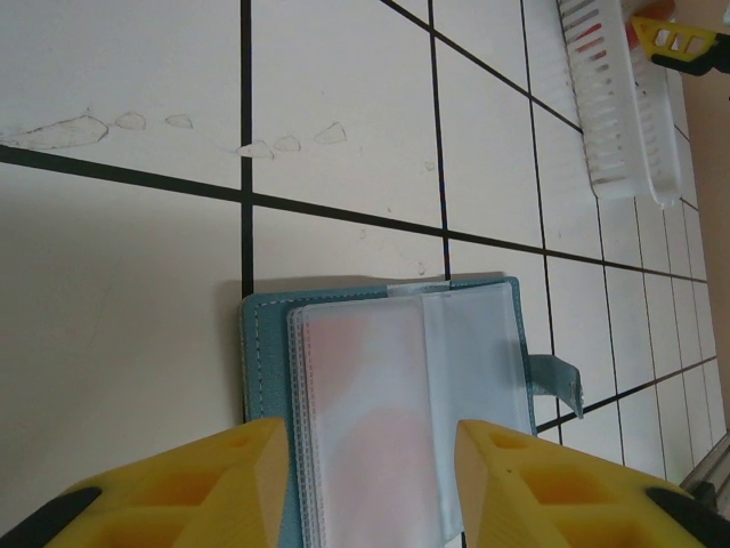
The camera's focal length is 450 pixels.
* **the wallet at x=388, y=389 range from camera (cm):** 15
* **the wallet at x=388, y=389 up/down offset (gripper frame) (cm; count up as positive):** -3
